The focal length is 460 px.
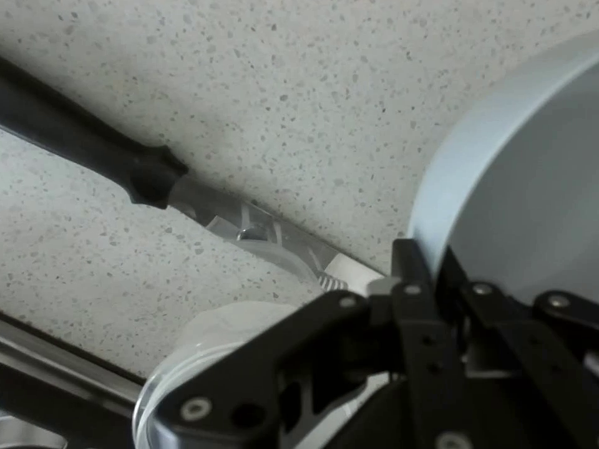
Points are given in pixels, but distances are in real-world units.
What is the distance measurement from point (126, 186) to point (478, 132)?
0.582ft

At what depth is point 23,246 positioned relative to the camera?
0.879 feet

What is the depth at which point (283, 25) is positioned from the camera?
238 millimetres

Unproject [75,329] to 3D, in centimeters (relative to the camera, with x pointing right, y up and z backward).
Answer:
(-13.4, -6.4, -28.8)

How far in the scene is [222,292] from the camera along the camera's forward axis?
0.944 ft

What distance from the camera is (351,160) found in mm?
266

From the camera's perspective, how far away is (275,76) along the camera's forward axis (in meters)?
0.246

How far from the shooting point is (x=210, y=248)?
277 mm

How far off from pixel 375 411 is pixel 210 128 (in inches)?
7.81

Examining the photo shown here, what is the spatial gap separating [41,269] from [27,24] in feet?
0.427

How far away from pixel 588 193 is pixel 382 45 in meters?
0.128

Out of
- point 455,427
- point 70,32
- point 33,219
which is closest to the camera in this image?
point 455,427

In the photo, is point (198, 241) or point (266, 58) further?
point (198, 241)

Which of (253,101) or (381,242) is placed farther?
(381,242)

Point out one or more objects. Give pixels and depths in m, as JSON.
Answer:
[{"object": "tub", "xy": [201, 339], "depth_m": 0.235}]

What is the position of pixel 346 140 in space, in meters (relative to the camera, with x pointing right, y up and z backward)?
(0.027, 0.048, -0.261)

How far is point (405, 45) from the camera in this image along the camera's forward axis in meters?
0.246

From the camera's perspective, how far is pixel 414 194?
27.7 cm
